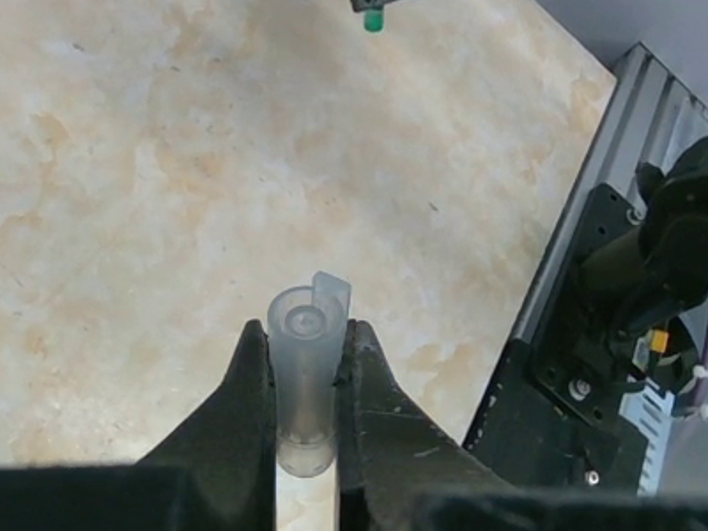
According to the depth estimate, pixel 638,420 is 51.1 centimetres from the camera.
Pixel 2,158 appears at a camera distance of 35.8 centimetres.
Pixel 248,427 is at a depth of 9.4 centimetres.
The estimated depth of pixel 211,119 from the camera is 43.4 centimetres.
